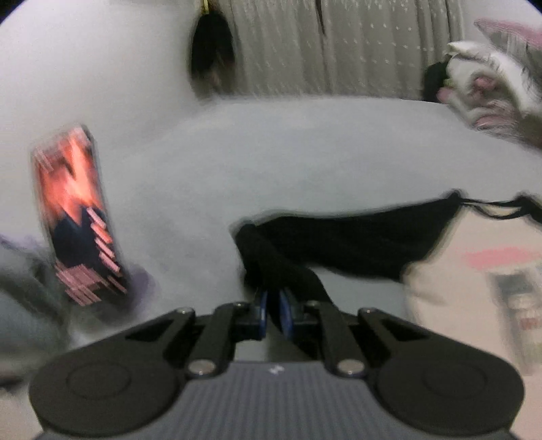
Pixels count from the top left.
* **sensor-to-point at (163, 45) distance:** 68 inches.
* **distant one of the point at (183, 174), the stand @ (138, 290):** The point at (183, 174).
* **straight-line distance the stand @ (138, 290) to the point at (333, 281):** 8 inches.
